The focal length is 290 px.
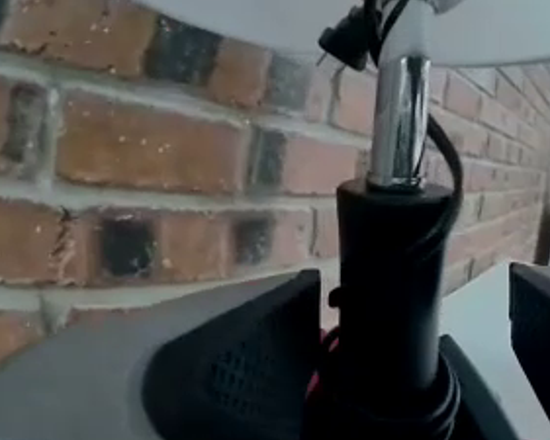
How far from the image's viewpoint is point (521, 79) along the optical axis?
445mm

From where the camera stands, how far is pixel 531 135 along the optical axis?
21.93 inches

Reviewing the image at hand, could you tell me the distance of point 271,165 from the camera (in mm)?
219

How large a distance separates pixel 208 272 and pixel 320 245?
9.4 cm

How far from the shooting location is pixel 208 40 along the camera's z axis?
170 millimetres

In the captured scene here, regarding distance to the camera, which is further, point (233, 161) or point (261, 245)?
point (261, 245)

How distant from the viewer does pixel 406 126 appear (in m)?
0.061

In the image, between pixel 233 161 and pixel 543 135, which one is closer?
pixel 233 161

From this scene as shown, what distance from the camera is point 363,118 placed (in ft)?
0.813

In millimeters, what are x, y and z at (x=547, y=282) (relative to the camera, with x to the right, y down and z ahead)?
(68, 23, 59)

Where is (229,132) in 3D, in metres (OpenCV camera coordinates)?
(-0.031, -0.055, 0.197)

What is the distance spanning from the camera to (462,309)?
359 millimetres

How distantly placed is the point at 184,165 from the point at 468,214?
425mm

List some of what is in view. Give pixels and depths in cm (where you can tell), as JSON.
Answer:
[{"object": "cord", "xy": [453, 159]}, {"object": "black stem", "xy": [392, 280]}, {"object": "chrome tube", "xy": [400, 126], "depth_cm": 6.2}]

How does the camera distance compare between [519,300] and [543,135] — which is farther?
[543,135]

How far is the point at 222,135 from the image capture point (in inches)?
7.72

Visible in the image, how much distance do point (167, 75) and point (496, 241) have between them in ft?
2.130
